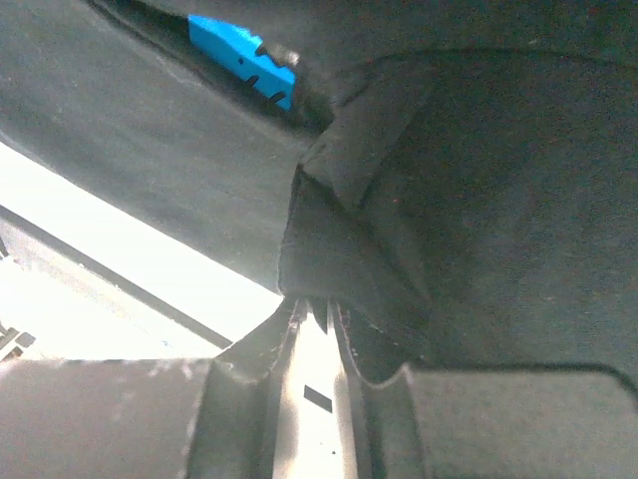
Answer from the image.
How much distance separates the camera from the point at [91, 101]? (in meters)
0.161

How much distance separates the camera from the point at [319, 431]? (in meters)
0.375

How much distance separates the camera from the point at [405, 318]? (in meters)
0.160

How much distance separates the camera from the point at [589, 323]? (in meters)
0.135

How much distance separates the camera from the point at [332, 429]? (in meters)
0.363

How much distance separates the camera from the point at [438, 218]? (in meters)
0.129

